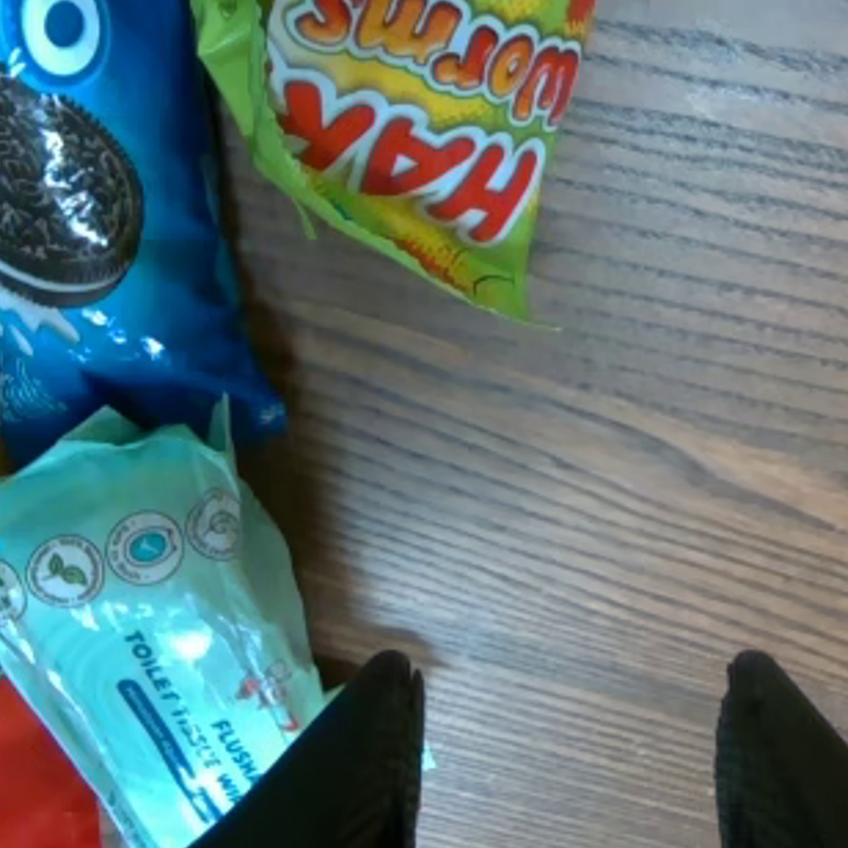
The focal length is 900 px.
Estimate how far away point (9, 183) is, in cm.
16.0
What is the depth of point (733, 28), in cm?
19.5
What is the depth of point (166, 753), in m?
0.19
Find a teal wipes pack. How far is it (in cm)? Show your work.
Pixel: (111, 549)
Edges: (9, 673), (244, 482)
Apparent span = sqrt((244 - 9)^2 + (673 - 482)^2) = 303 px
Actual span: about 5.9 cm
Distance from the camera = focal length * actual span / apparent span = 900 * 5.9 / 303 = 17.5 cm
